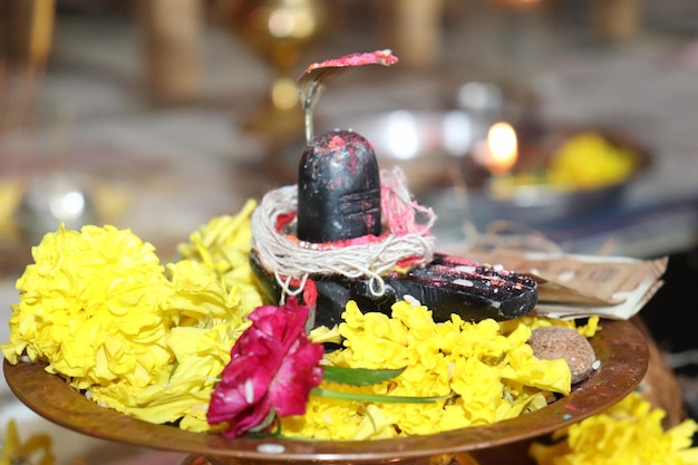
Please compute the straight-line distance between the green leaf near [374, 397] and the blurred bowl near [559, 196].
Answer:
Approximately 0.395 metres.
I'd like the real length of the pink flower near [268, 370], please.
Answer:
Approximately 0.048 metres.
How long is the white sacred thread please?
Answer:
Approximately 0.062 metres.
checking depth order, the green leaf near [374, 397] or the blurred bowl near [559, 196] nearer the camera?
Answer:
The green leaf.
